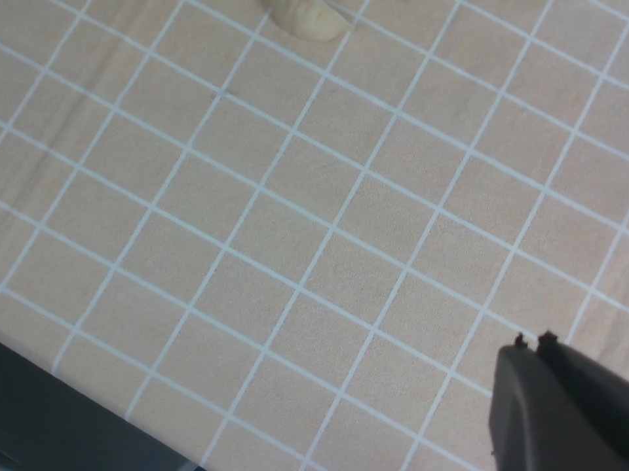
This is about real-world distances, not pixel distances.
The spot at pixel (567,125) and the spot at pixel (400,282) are 0.138 meters apart.
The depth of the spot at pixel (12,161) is 0.346 meters.
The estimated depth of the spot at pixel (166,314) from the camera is 0.335 meters.
